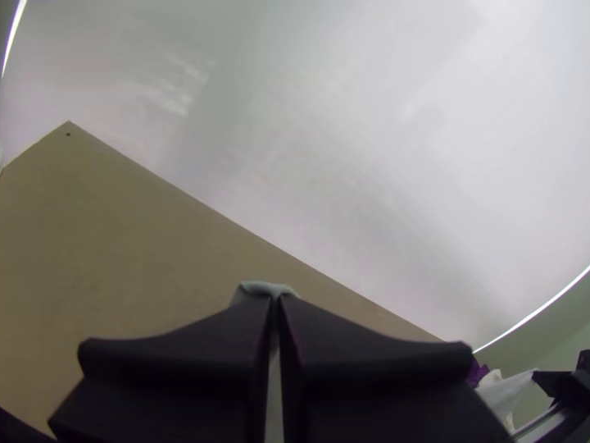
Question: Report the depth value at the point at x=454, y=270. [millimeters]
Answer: Approximately 648 millimeters.

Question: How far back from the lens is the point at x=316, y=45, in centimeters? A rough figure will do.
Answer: 37 centimeters from the camera.

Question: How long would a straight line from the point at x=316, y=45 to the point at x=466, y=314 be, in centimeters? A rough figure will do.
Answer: 89 centimeters

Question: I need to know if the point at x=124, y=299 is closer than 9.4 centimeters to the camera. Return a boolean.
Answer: False

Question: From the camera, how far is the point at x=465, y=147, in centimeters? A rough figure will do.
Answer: Around 45 centimeters.

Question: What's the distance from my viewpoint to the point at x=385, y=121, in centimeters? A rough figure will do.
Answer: Approximately 44 centimeters.

